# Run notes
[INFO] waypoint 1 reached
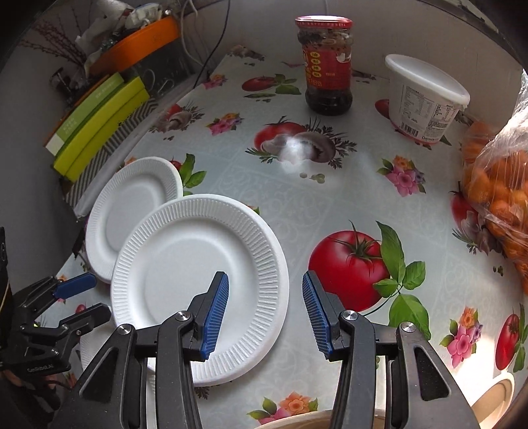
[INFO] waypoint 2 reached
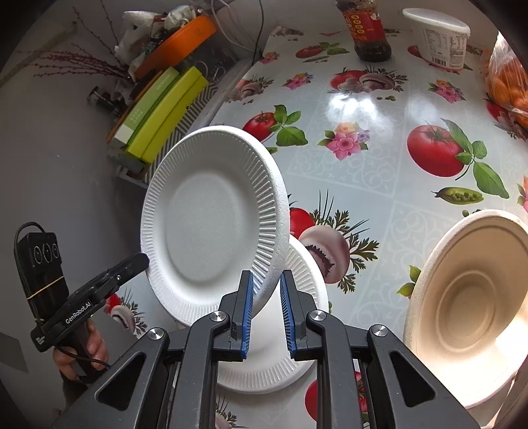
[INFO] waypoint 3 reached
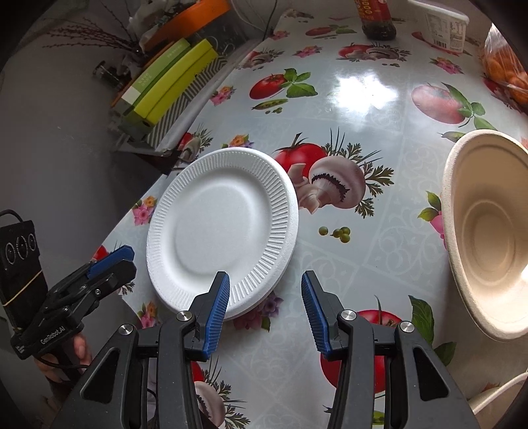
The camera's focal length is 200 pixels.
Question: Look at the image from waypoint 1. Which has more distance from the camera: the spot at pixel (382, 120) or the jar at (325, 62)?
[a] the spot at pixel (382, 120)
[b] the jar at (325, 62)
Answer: [a]

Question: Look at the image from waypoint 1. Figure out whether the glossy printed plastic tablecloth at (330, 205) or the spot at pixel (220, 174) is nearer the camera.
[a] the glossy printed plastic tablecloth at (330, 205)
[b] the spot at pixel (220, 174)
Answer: [a]

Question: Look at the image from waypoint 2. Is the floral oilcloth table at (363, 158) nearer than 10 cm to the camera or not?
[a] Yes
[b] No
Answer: [b]

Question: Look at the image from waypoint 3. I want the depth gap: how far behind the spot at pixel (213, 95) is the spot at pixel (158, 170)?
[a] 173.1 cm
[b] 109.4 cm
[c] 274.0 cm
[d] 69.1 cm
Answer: [d]

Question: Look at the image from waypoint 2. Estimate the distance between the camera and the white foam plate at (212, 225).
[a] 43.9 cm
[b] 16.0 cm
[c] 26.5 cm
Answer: [b]

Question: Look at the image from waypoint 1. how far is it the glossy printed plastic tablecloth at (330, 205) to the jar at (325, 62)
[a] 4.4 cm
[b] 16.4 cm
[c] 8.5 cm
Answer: [b]

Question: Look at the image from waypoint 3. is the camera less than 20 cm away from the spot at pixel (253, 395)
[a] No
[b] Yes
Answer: [b]

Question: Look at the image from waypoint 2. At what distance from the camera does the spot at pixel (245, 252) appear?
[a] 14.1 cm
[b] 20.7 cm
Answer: [a]

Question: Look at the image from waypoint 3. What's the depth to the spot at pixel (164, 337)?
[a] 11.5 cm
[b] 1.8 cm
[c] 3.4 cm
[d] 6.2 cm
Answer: [d]

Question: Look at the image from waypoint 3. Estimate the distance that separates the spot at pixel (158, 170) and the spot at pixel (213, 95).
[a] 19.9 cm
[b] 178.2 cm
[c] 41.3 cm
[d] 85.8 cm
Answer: [d]

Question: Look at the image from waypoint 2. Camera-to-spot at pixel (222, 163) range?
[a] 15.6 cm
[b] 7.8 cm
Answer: [a]

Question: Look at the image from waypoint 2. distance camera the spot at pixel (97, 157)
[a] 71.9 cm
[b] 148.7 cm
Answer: [a]

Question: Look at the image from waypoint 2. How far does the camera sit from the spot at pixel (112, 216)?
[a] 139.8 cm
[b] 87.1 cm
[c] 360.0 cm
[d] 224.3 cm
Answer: [b]

